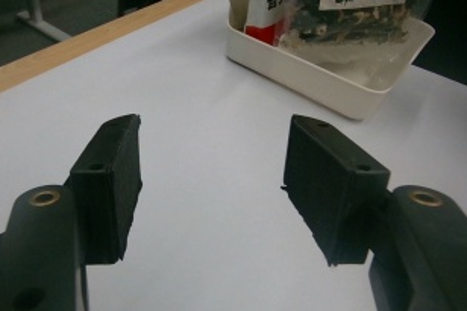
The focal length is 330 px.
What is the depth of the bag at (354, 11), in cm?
39.4
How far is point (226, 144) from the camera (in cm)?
35.8
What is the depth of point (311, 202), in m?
0.096
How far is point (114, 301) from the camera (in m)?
0.232
